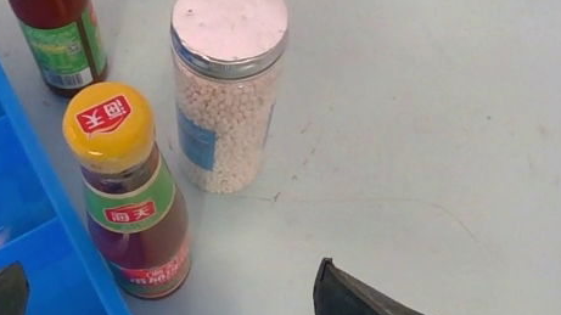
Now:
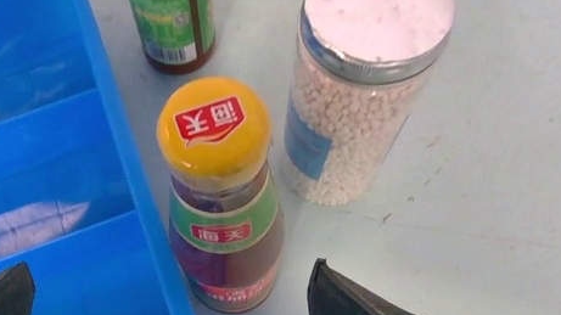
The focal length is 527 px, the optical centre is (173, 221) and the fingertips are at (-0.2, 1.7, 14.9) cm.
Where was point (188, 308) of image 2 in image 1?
[119, 299]
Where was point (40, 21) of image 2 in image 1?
out of view
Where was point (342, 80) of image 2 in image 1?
[212, 79]
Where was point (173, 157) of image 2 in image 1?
[79, 149]
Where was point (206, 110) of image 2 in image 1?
[100, 108]
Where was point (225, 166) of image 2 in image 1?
[122, 149]
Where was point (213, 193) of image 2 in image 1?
[117, 175]
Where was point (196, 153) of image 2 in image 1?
[97, 142]
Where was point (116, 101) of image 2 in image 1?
[25, 125]
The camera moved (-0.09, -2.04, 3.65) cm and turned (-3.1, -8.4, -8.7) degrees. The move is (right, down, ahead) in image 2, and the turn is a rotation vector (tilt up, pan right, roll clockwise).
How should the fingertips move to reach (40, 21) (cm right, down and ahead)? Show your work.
Match in image 1: out of view, so can't triangulate
Depth by eye: about 35.0 cm
Right of the camera = (x - centre x) * depth / focal length = (40 - 173) * 35.0 / 527 = -8.8 cm
Down from the camera = (y - centre y) * depth / focal length = (21 - 221) * 35.0 / 527 = -13.3 cm
Offset = (right, down, depth) - fingertips = (-8.8, -13.3, 35.0) - (-0.2, 1.7, 14.9) = (-8.6, -15.0, 20.1) cm
Is that point where the fingertips would close? no
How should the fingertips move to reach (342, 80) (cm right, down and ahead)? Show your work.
Match in image 1: (212, 79)
Lens distortion: small, but the shift is too small to rely on once the turn is undone
Depth by eye: about 20.8 cm
Right of the camera = (x - centre x) * depth / focal length = (342 - 173) * 20.8 / 527 = 6.7 cm
Down from the camera = (y - centre y) * depth / focal length = (80 - 221) * 20.8 / 527 = -5.6 cm
Offset = (right, down, depth) - fingertips = (6.7, -5.6, 20.8) - (-0.2, 1.7, 14.9) = (6.9, -7.3, 5.9) cm
Is that point where the fingertips would close? no
